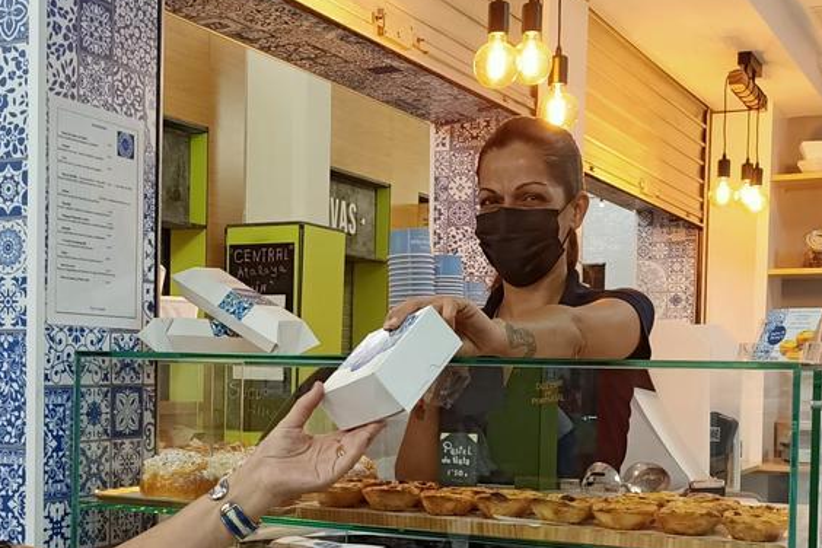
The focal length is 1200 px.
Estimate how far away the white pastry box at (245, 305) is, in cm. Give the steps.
Edges: (184, 270), (307, 351)
Real span ≈ 29.6 cm
Apparent span = sqrt((307 - 184)^2 + (351 - 270)^2) = 147 px
Distance from the camera = focal length * real span / apparent span = 1200 * 29.6 / 147 = 241.6 cm
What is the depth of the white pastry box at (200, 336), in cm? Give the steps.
Edges: (142, 342), (256, 346)
Real span ≈ 23.8 cm
Apparent span = sqrt((256 - 142)^2 + (346 - 342)^2) = 114 px
Distance from the camera = focal length * real span / apparent span = 1200 * 23.8 / 114 = 250.5 cm
